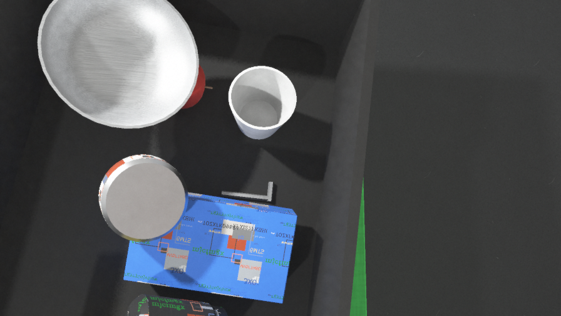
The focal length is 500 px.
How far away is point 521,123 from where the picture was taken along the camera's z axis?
61.87 inches

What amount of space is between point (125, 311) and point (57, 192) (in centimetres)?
16.8

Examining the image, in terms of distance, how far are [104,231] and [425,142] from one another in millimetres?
1127

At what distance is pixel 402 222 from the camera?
1.441 metres

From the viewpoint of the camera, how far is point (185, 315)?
509 mm

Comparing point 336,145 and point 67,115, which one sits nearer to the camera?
point 336,145

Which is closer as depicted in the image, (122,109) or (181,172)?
(122,109)

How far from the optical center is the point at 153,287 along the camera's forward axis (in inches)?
23.52

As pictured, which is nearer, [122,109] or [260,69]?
[122,109]

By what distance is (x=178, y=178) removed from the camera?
0.505m

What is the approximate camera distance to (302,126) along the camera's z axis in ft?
2.210

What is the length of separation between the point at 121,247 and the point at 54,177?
121 millimetres

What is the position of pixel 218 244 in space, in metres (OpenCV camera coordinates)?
(-0.067, 0.094, 0.547)

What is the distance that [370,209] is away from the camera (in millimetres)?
1441

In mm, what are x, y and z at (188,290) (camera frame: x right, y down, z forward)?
(-111, 159, 601)

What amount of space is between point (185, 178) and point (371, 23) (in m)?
0.295

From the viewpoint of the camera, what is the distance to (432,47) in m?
1.609

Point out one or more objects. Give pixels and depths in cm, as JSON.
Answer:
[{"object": "cup", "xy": [262, 101], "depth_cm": 67.3}, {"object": "can", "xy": [143, 198], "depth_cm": 49.3}, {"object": "hex key", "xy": [252, 195], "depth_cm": 63.4}, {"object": "box", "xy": [220, 250], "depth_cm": 54.7}]
